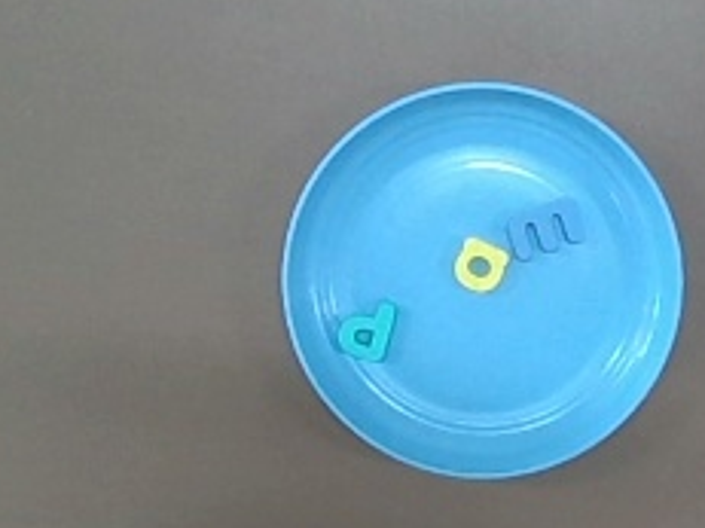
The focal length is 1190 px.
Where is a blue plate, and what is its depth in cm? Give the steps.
Position in the image: (489, 358)
Endpoints: (342, 139), (623, 420)
Size in the image = sqrt((623 - 342)^2 + (420 - 139)^2) = 397 px
Actual size: about 19.7 cm
Depth = focal length * actual size / size in the image = 1190 * 19.7 / 397 = 59.1 cm
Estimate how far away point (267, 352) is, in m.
0.614
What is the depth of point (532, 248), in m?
0.600
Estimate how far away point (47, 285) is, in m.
0.606
